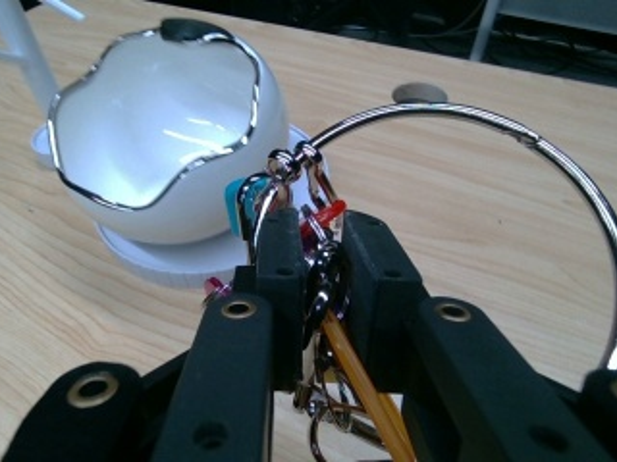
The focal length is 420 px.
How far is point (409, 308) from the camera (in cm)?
7.9
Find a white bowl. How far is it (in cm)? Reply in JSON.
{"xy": [166, 126], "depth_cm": 29.7}
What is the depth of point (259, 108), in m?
0.21
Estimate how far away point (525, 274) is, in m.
0.25
